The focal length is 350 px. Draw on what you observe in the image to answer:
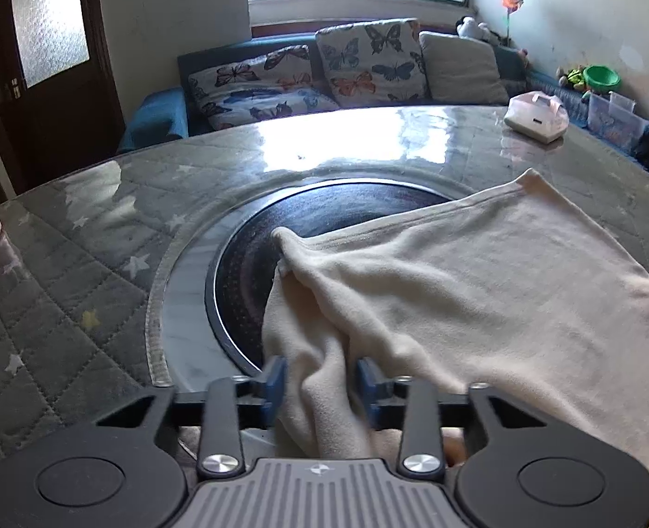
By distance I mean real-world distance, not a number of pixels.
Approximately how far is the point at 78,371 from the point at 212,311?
0.331 ft

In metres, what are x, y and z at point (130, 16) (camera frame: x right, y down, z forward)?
(-0.981, -1.282, 1.217)

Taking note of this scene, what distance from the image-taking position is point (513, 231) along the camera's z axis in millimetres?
258

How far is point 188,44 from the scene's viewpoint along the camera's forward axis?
4.706ft

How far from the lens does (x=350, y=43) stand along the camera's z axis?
5.019 feet

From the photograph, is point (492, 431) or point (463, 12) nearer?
point (492, 431)

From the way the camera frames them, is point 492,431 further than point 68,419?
No

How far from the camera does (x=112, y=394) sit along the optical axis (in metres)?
0.161

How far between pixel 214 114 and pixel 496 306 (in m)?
1.487

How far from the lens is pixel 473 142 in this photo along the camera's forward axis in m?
0.411

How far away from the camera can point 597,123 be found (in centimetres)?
146.0

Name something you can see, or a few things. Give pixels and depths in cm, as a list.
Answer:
- glossy sheet (64, 279): 23.7 cm
- cream garment (482, 288): 21.3 cm
- white box (538, 118): 42.5 cm

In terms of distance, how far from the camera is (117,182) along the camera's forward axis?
1.209 ft

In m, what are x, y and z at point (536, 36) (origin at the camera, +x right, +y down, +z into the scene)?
(1.614, -1.759, 1.837)

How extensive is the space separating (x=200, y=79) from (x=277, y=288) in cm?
161.5

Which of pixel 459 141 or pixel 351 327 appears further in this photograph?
pixel 459 141

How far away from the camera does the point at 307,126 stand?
1.483 feet

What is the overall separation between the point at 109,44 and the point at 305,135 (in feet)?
5.524
